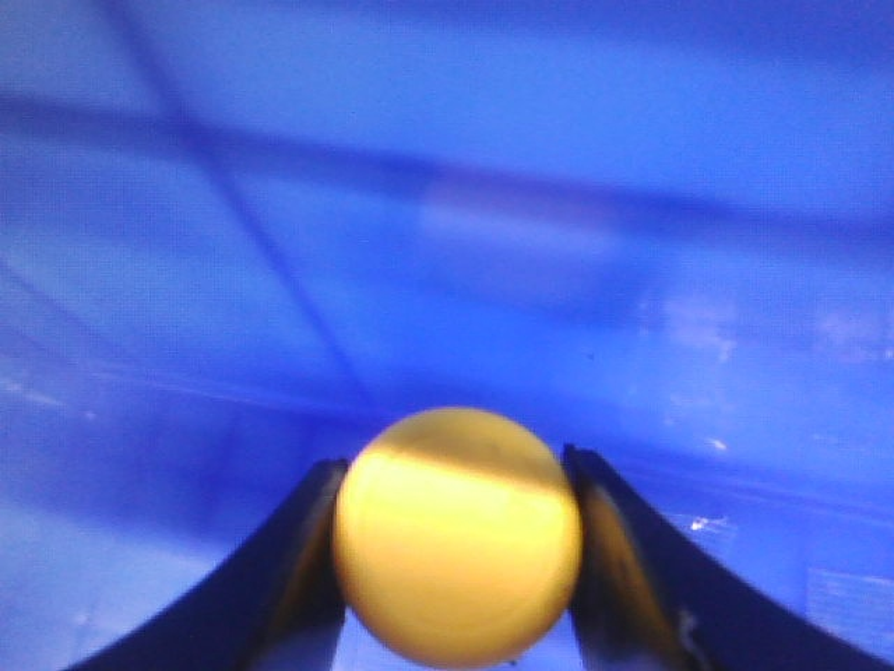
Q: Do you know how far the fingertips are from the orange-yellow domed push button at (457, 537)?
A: about 1.1 centimetres
